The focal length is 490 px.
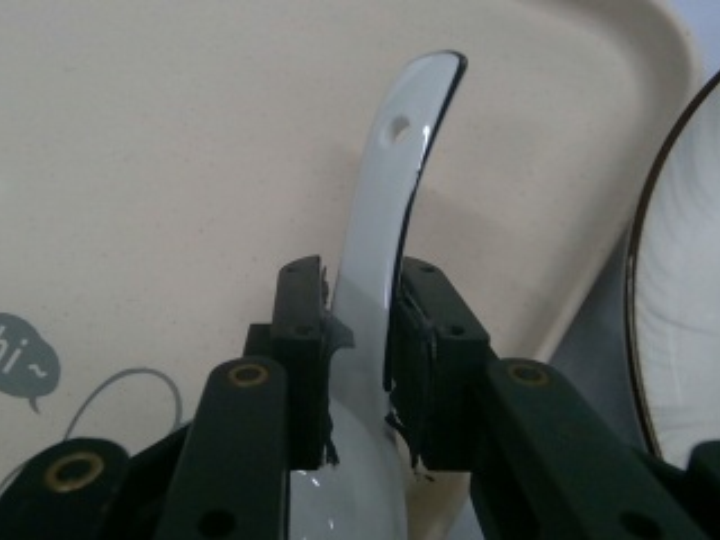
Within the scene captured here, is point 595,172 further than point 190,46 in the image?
No

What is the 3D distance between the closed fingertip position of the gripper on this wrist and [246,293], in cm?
3.4

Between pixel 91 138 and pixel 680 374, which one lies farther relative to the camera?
pixel 91 138

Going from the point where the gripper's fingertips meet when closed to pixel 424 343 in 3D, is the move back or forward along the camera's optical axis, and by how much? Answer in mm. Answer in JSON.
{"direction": "back", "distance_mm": 37}

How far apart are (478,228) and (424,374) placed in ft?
0.223

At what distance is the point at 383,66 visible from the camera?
0.498 ft

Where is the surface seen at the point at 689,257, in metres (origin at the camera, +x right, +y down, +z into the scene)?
(0.075, -0.003, 0.118)

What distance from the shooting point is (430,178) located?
0.139m

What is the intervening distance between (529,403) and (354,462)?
0.035m

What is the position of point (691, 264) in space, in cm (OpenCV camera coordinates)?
(7.5, -0.1, 11.8)

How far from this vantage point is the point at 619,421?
0.120 m

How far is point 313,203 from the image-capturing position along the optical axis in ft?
0.454

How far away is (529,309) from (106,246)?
118 mm

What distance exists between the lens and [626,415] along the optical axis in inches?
4.75

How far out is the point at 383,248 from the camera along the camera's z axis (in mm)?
82

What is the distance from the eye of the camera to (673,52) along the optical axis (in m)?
0.139

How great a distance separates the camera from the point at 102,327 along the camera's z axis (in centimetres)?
12.9

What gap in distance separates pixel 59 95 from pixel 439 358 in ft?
0.517

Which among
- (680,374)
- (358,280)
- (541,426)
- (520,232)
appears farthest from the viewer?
(520,232)

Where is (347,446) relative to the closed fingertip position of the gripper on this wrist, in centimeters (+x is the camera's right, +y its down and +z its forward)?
(0.0, 2.4, -2.8)

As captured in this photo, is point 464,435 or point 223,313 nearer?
point 464,435

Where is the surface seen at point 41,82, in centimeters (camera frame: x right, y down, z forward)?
(-11.0, -6.5, 15.8)

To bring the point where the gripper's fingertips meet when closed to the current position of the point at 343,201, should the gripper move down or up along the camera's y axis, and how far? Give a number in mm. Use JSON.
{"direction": "up", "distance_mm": 26}

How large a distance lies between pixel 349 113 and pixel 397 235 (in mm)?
78

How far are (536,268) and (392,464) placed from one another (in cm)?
6.8

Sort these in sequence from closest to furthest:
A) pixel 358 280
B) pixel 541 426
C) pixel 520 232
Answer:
1. pixel 541 426
2. pixel 358 280
3. pixel 520 232

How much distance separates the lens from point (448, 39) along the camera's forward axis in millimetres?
154
